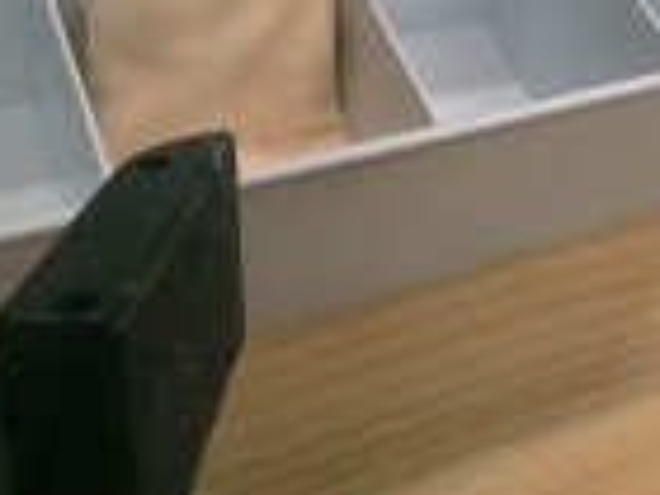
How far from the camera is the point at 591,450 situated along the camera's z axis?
0.23 meters

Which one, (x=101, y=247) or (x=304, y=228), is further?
(x=304, y=228)

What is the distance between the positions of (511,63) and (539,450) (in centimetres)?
10.5

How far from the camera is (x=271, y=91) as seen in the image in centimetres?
21.3

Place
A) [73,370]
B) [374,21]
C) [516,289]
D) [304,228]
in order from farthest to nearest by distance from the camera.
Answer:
[516,289] → [374,21] → [304,228] → [73,370]

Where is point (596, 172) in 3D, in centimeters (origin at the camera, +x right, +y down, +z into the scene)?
(5.5, -1.6, 20.8)

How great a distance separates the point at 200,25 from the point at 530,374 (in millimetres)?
107

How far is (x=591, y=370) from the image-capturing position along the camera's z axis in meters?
0.24

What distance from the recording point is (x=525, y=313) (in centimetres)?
24.1

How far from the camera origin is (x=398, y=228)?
0.638 ft

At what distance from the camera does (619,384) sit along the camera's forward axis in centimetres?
23.6

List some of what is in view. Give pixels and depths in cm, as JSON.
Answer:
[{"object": "folded peach-coloured cloth", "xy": [205, 35], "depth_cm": 19.8}]

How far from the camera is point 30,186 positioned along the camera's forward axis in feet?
0.76

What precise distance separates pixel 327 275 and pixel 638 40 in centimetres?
8.9

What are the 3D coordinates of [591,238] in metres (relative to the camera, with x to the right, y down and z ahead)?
(0.066, -0.002, 0.256)

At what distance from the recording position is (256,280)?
0.19 meters

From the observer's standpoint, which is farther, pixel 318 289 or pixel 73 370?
pixel 318 289

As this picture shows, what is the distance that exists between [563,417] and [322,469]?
0.06m
